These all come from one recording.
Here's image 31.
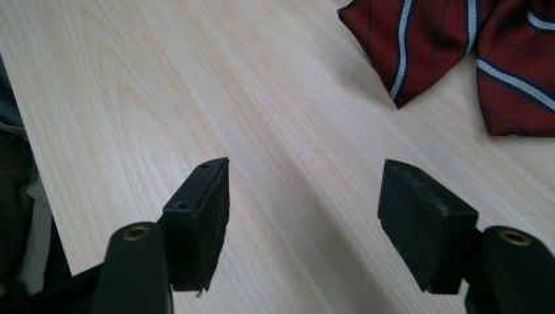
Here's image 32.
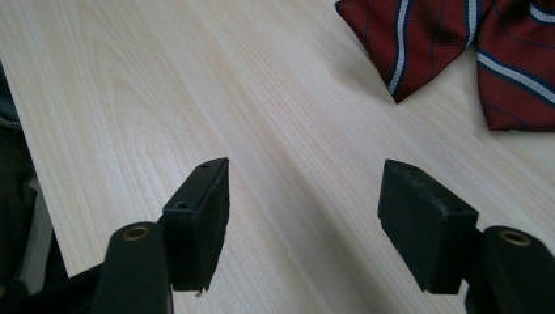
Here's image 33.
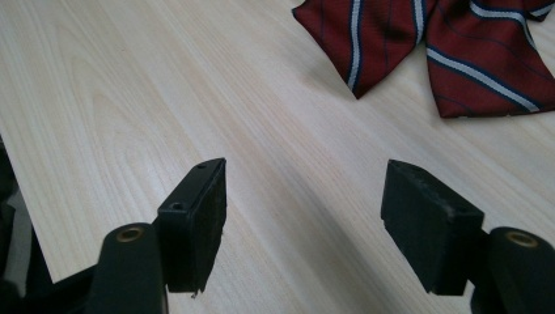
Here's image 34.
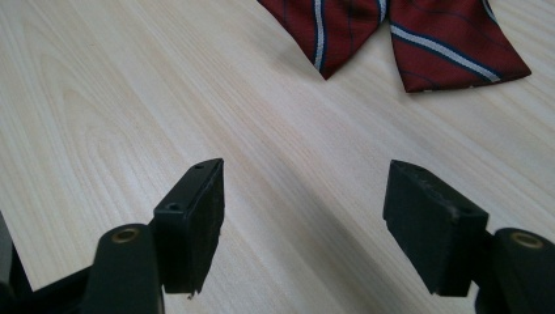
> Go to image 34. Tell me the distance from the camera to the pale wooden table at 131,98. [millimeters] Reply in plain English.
It's 184 mm away.
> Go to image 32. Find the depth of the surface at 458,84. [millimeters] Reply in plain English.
Approximately 153 mm.
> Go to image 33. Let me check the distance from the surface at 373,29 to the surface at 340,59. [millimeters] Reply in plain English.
They're about 26 mm apart.
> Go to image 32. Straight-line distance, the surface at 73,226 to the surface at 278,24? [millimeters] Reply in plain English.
About 172 mm.
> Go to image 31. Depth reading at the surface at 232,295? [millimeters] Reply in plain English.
About 140 mm.
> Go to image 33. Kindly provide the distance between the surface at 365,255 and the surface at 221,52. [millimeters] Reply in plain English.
Straight line: 152 mm.
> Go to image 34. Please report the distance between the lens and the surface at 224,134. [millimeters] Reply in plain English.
About 166 mm.
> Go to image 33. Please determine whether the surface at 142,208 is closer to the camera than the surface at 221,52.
yes
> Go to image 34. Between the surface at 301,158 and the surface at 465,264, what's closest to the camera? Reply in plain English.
Going with the surface at 465,264.
